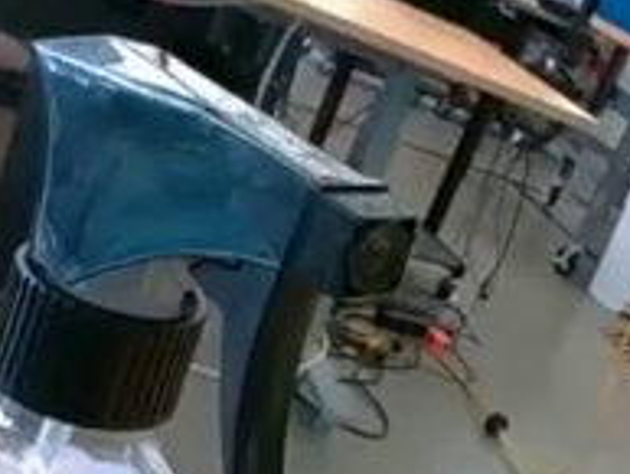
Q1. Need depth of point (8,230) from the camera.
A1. It's 272.5 centimetres away.

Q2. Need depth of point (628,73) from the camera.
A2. It's 433.1 centimetres away.

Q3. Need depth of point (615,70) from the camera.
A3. It's 417.3 centimetres away.

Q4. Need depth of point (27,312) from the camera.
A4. It's 18.6 centimetres away.

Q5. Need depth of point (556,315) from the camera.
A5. It's 391.0 centimetres away.

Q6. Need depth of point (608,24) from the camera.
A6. It's 376.8 centimetres away.

